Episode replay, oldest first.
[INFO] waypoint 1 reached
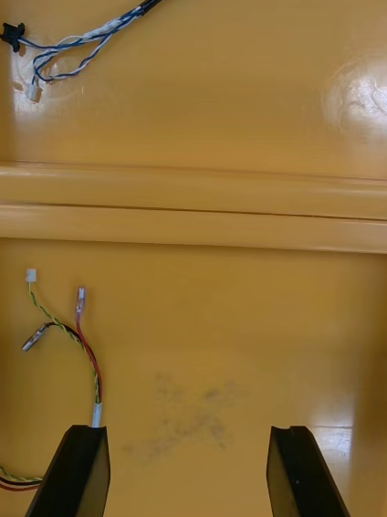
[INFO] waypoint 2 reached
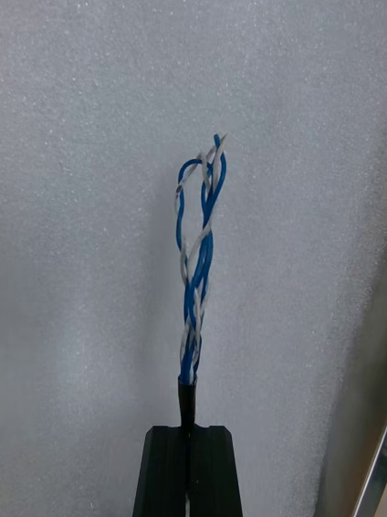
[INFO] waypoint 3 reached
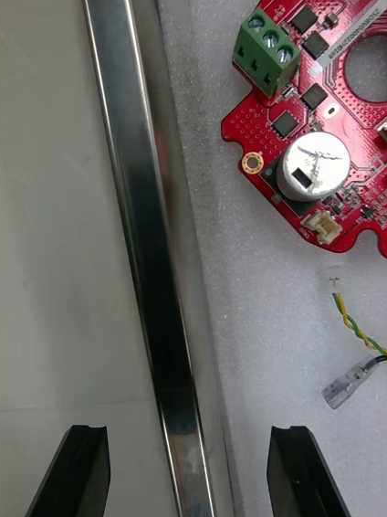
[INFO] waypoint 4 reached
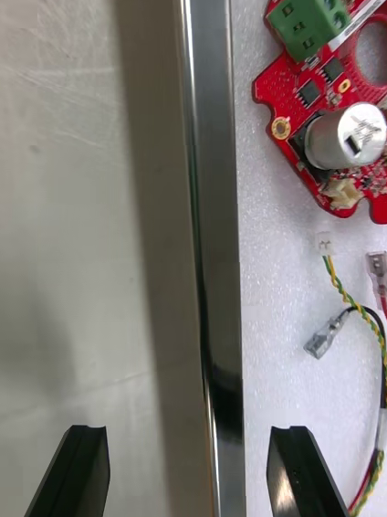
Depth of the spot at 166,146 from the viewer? 10.5 cm
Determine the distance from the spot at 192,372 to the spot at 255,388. 3.2 cm
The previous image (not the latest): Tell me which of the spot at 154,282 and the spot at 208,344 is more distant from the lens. the spot at 208,344
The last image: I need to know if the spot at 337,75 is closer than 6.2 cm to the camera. nope
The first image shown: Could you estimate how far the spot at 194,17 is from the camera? 20.0 cm
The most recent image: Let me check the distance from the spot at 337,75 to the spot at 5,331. 13.2 cm
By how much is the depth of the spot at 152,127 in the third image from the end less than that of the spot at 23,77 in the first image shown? 10.8 cm
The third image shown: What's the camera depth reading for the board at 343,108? 10.0 cm
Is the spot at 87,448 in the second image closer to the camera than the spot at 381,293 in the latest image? yep
